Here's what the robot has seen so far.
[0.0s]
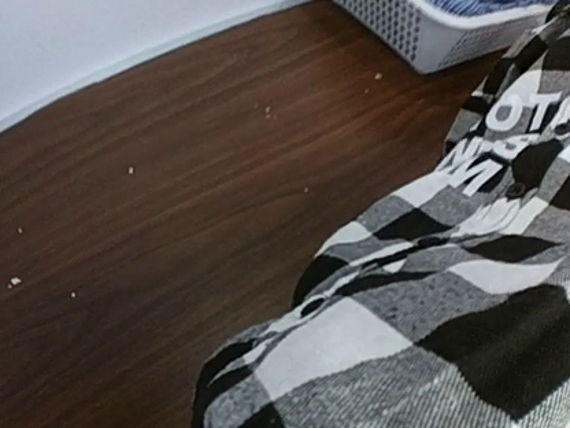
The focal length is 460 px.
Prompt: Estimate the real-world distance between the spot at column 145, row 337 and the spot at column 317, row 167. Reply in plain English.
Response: approx 8.1 inches

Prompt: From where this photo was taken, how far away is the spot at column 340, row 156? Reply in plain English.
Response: Close to 16.4 inches.

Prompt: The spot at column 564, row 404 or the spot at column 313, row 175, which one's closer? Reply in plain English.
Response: The spot at column 564, row 404, I think.

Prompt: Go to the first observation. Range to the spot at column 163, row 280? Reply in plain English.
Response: The spot at column 163, row 280 sits about 13.3 inches away.

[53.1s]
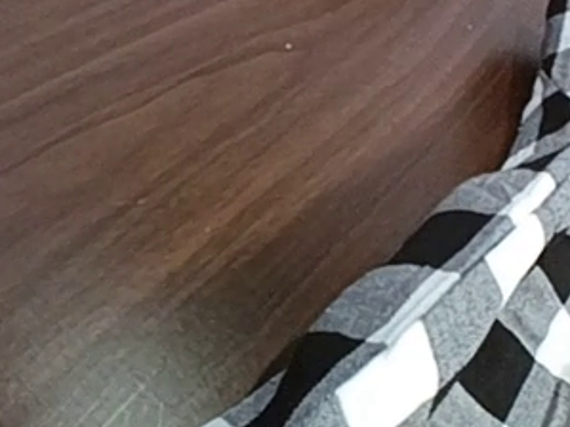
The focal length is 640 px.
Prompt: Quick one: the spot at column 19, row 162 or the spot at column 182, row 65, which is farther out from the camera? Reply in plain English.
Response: I think the spot at column 182, row 65.

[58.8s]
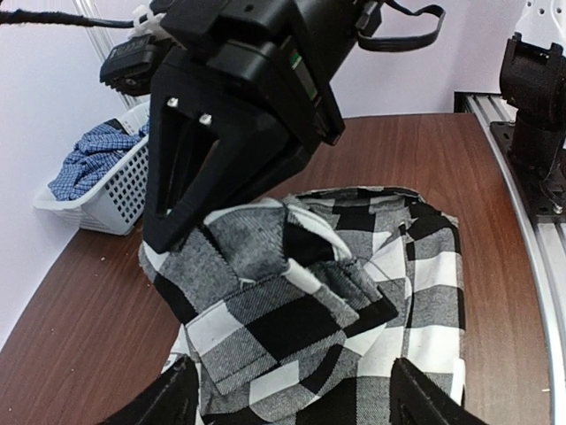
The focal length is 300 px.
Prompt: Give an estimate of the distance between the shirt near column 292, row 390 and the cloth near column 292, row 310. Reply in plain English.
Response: Around 3.7 inches.

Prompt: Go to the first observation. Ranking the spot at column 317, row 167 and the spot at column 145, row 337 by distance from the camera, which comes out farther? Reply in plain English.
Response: My answer is the spot at column 317, row 167.

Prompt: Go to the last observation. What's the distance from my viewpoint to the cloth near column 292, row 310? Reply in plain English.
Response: Approximately 4.4 inches.

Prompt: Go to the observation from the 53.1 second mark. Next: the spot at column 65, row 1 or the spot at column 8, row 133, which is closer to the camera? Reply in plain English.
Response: Looks like the spot at column 8, row 133.

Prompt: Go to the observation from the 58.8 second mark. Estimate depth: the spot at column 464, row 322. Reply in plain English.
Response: Close to 7.2 inches.

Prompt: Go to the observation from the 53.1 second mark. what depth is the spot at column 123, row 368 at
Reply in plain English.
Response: About 8.4 inches.

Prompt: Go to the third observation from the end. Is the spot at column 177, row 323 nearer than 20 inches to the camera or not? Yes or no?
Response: yes

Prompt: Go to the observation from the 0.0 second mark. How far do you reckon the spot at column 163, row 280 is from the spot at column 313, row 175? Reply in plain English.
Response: I get 6.2 inches.

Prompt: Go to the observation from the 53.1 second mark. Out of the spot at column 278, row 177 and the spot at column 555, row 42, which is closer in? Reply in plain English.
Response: The spot at column 278, row 177 is closer to the camera.

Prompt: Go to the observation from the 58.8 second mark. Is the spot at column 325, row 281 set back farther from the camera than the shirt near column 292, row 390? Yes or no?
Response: no

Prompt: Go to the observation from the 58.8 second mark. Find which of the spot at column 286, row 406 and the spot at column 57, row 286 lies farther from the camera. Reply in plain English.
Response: The farther one is the spot at column 57, row 286.

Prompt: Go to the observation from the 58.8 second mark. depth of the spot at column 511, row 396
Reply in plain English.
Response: Roughly 5.7 inches from the viewpoint.

